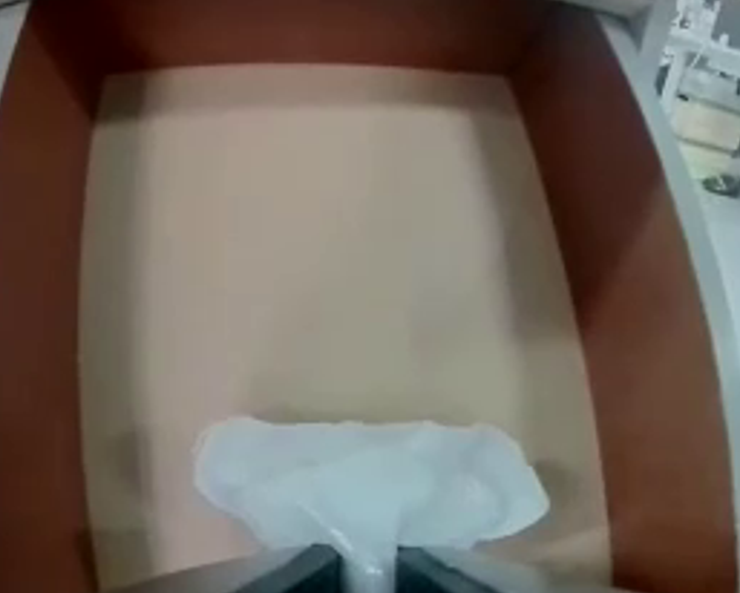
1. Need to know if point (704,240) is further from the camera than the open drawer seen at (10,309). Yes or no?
yes
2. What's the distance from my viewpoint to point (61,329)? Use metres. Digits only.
0.109
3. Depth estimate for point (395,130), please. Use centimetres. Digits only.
16.1
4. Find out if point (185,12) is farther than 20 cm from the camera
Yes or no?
no
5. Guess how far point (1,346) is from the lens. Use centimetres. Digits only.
7.8
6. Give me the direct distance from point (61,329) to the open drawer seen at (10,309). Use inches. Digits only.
1.1
